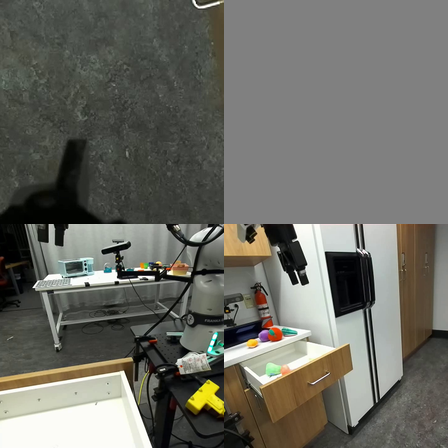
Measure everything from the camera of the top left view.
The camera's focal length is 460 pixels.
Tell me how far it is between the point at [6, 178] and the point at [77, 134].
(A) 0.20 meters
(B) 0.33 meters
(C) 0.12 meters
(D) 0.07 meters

B

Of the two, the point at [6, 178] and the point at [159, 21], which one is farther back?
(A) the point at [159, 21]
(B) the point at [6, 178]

B

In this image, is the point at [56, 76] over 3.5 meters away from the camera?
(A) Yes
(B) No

B

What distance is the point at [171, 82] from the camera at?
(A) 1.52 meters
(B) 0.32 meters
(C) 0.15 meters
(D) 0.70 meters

A

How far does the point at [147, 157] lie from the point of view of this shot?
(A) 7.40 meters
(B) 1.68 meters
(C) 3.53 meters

B

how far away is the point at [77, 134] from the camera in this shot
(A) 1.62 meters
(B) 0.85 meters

A

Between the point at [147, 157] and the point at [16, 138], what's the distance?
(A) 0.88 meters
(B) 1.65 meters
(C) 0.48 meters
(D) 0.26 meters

C

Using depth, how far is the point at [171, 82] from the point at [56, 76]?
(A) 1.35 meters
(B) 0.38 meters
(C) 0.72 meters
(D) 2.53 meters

B

